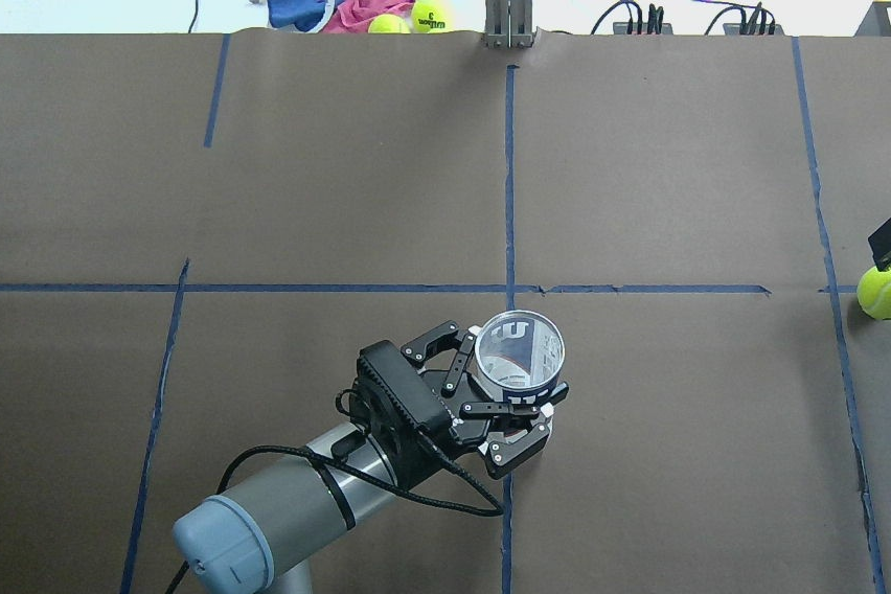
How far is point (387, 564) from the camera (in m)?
0.782
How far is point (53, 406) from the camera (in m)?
0.836
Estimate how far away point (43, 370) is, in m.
0.853
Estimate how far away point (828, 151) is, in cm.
97.3
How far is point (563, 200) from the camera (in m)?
0.944
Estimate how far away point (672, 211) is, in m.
0.939
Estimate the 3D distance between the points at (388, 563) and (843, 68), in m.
0.897
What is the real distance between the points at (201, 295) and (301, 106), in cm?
30.0
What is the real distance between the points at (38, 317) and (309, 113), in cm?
42.2
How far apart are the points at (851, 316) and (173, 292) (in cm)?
82.7
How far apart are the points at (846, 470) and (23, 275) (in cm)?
100.5
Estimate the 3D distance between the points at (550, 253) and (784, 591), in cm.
47.3
